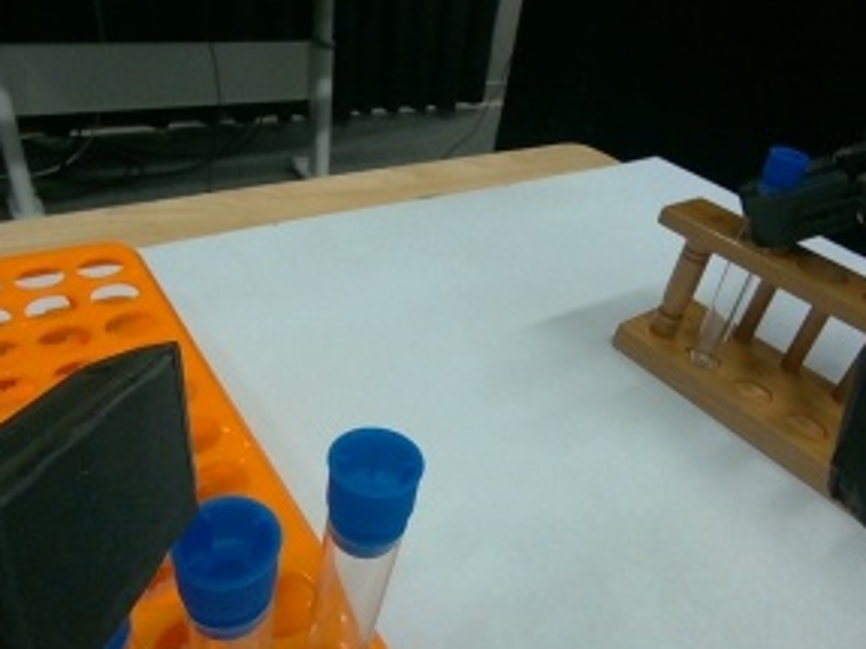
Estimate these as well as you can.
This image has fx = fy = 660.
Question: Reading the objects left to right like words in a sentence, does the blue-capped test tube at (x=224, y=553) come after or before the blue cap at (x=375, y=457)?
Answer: before

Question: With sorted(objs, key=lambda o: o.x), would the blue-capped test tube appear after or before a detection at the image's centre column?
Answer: before

